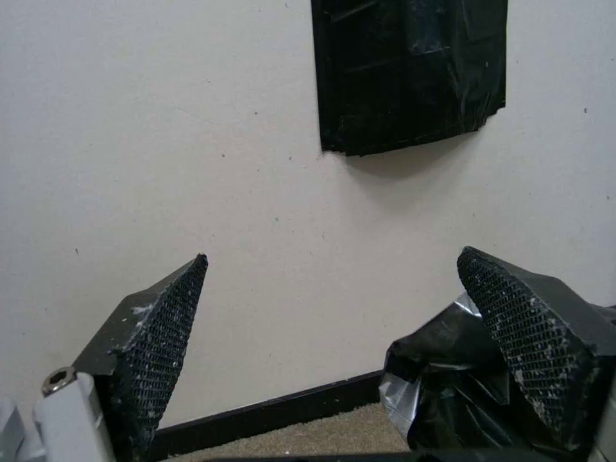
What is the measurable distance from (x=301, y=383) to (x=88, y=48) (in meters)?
0.55

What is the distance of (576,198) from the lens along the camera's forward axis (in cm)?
58.4

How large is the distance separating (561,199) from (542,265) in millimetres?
101

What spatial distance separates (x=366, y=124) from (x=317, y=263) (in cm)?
19.9

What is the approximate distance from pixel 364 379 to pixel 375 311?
0.375ft

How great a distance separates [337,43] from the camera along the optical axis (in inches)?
18.28

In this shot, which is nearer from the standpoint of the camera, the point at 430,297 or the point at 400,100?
the point at 400,100

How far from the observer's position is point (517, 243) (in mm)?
598

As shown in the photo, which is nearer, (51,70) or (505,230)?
(51,70)

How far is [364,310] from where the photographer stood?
602 mm

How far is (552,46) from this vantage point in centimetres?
50.8

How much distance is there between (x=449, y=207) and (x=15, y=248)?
726mm

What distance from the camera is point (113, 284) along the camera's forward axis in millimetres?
526

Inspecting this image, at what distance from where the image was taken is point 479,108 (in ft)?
1.66

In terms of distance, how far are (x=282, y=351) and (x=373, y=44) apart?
429 millimetres

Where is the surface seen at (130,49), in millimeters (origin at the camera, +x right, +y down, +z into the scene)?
(-253, -200, 445)

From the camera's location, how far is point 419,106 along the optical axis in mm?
472

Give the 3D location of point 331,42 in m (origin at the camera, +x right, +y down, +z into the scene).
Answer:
(0.037, -0.216, 0.466)

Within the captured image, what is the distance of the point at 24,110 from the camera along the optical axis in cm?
44.7

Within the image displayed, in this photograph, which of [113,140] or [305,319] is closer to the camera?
[113,140]

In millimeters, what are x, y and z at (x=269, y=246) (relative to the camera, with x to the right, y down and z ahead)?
(-65, 14, 548)
